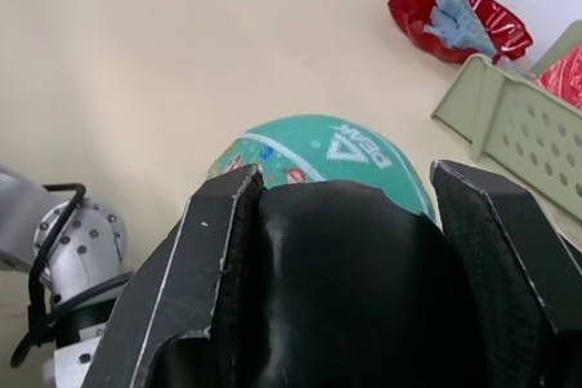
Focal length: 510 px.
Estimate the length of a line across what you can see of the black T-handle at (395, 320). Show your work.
Actual size ≈ 3.4 cm
Opposite edges: (249, 320), (475, 320)
Apparent size = 475 - 249 = 226 px
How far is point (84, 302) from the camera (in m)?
0.289
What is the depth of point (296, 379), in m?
0.064
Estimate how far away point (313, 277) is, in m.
0.072
